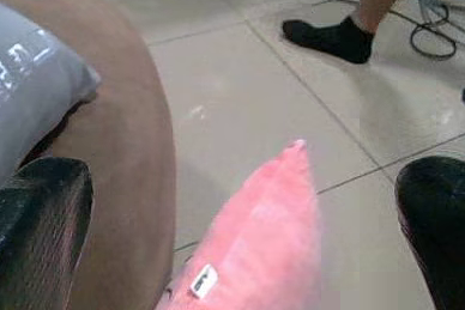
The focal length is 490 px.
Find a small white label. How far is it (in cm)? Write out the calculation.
Pixel: (207, 278)
Endpoints: (194, 295), (214, 270)
Apparent size = √((214 − 194)² + (295 − 270)²) = 32 px
Physical size ≈ 2.9 cm
Depth = focal length × physical size / apparent size = 490 × 2.9 / 32 = 44.4 cm
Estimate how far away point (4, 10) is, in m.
0.42
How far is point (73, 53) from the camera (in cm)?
46.4
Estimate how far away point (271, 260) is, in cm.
46.2
